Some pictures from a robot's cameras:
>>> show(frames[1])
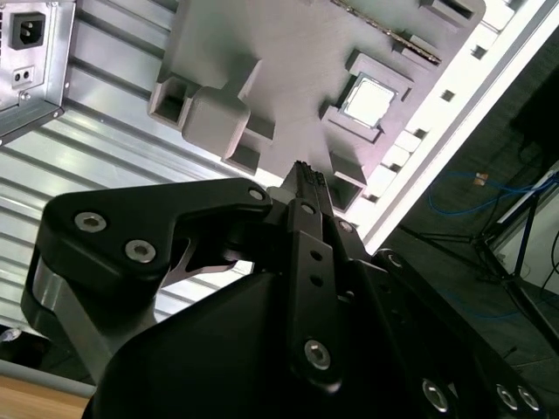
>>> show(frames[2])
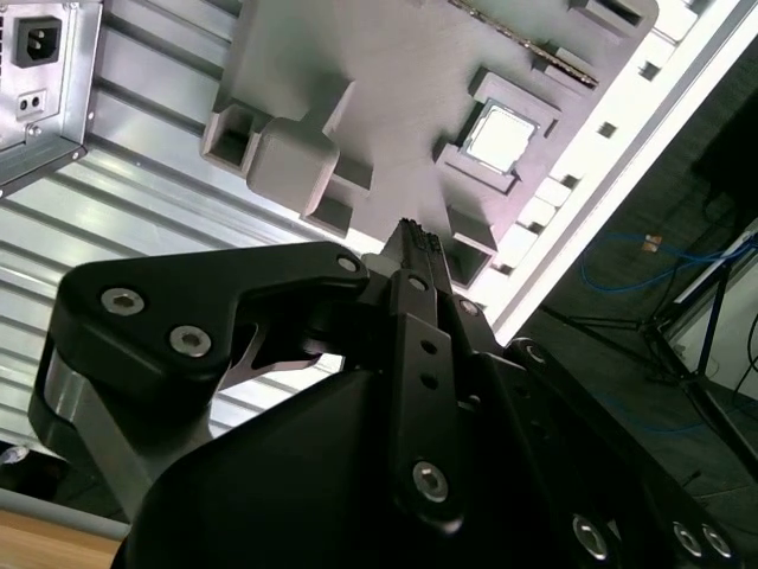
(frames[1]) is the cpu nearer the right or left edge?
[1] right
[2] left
[1] right
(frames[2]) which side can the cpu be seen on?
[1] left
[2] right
[2] right
